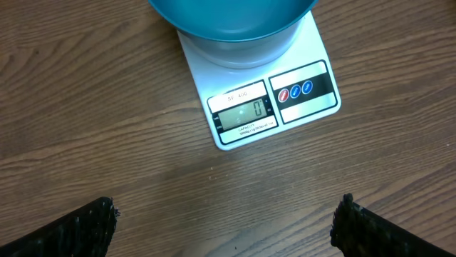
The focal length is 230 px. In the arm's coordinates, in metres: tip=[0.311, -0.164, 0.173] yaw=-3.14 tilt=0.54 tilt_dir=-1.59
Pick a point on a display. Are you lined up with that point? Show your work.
Display: pixel (249, 111)
Spot straight below the gripper: (225, 171)
Gap right in the image: about 0.026 m
Gap up in the image: about 0.068 m
Image right, in the arm's axes = (cos(yaw), sin(yaw)) = (cos(-3.14), sin(-3.14)) = (-1.000, -0.002)
Image up, in the arm's axes = (-sin(yaw), cos(yaw)) = (0.002, -1.000)
Move = gap right * image right + gap up * image up = 0.026 * (-1.000, -0.002) + 0.068 * (0.002, -1.000) = (-0.026, -0.068) m
Target = tip + move = (0.311, -0.164) + (-0.026, -0.068) = (0.285, -0.232) m
Length of the move = sqrt((-0.026)^2 + (-0.068)^2) = 0.073 m
Lined up (within 0.02 m)? 0.073 >= 0.02, so no
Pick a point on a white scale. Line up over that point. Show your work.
White scale: pixel (269, 97)
Spot straight below the gripper: (225, 171)
Gap right in the image: about 0.048 m
Gap up in the image: about 0.084 m
Image right, in the arm's axes = (cos(yaw), sin(yaw)) = (cos(-3.14), sin(-3.14)) = (-1.000, -0.002)
Image up, in the arm's axes = (-sin(yaw), cos(yaw)) = (0.002, -1.000)
Move = gap right * image right + gap up * image up = 0.048 * (-1.000, -0.002) + 0.084 * (0.002, -1.000) = (-0.048, -0.084) m
Target = tip + move = (0.311, -0.164) + (-0.048, -0.084) = (0.263, -0.248) m
Length of the move = sqrt((-0.048)^2 + (-0.084)^2) = 0.097 m
Lined up before the move (within 0.02 m)? 0.097 >= 0.02, so no
